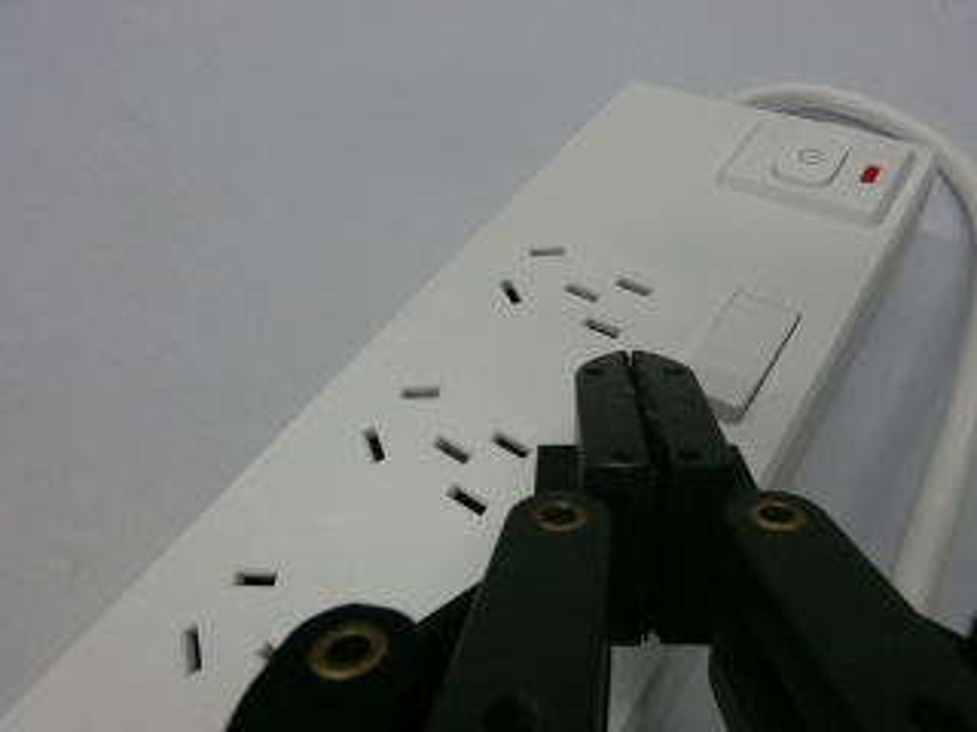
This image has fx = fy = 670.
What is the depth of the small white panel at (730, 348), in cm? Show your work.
True span ≈ 1.3 cm
Opposite edges: (708, 335), (768, 371)
Span in the image = sqrt((768 - 708)^2 + (371 - 335)^2) = 70 px
Distance from the camera = focal length * true span / span in the image = 670 * 1.3 / 70 = 12.4 cm
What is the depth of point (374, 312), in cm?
18.1
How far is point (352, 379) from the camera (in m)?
0.14
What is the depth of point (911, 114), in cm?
19.0
